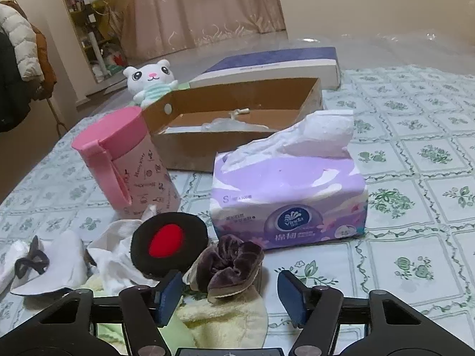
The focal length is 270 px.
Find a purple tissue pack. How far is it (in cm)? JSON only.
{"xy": [276, 202], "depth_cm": 21.1}
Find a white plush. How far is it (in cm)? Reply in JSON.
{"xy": [150, 82], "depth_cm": 57.9}
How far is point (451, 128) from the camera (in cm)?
30.5
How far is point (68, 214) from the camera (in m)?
0.398
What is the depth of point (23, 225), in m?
0.422
